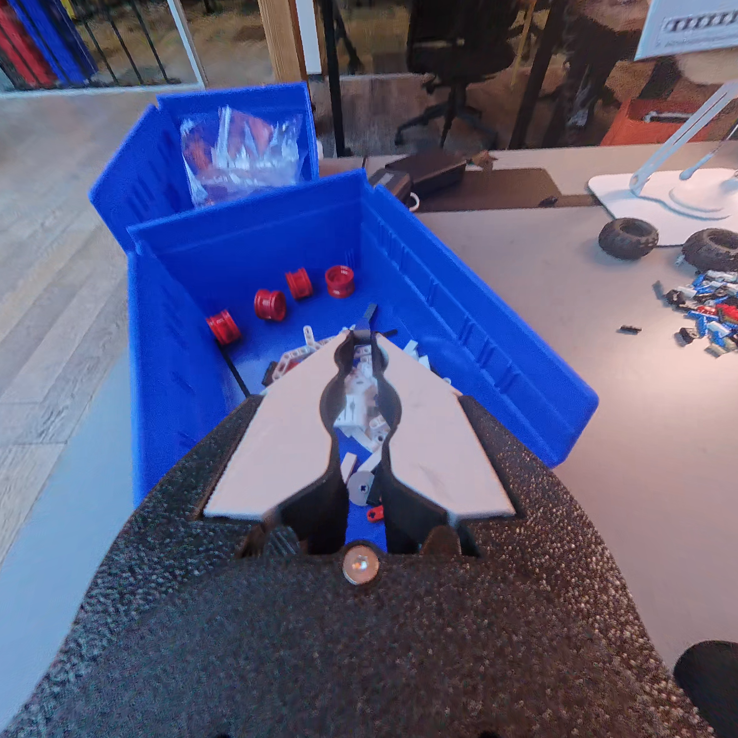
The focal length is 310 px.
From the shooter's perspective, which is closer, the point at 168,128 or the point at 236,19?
the point at 168,128

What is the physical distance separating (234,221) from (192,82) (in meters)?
4.14

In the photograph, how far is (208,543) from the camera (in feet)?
0.19

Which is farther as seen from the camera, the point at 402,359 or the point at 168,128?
the point at 168,128

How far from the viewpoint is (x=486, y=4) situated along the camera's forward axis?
1595 millimetres

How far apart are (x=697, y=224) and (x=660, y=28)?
9.26 inches

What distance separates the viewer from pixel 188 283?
29.9cm

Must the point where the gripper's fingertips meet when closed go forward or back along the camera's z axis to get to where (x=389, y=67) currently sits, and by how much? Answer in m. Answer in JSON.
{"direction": "forward", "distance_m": 2.861}

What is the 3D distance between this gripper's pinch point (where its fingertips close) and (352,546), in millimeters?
107

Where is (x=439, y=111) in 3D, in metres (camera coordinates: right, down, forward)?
(0.465, -1.687, 2.030)

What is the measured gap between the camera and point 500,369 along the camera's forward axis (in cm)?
20.6

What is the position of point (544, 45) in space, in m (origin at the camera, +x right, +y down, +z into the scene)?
(0.830, -1.534, 1.469)

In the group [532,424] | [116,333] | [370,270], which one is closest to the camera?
[532,424]

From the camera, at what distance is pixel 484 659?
0.138 ft

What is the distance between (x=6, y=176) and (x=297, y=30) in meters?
2.11

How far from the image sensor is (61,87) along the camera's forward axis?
3.12 meters

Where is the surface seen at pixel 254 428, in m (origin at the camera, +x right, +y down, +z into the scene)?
(-0.031, 0.016, 0.085)

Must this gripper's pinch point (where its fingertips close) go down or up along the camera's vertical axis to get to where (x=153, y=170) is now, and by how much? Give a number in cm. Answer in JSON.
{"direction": "up", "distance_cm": 23.1}

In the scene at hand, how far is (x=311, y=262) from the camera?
337mm

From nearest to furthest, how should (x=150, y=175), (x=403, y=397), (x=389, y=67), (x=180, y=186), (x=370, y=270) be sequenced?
1. (x=403, y=397)
2. (x=370, y=270)
3. (x=150, y=175)
4. (x=180, y=186)
5. (x=389, y=67)

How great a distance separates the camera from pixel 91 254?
153.0 centimetres

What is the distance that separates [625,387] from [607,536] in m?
0.13

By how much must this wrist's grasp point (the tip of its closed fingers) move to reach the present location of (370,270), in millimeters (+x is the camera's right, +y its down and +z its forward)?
(2, -94, 191)

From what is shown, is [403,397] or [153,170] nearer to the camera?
[403,397]

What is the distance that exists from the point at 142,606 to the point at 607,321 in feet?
1.28

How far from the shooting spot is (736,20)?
247mm

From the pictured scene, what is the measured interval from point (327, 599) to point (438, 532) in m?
0.02
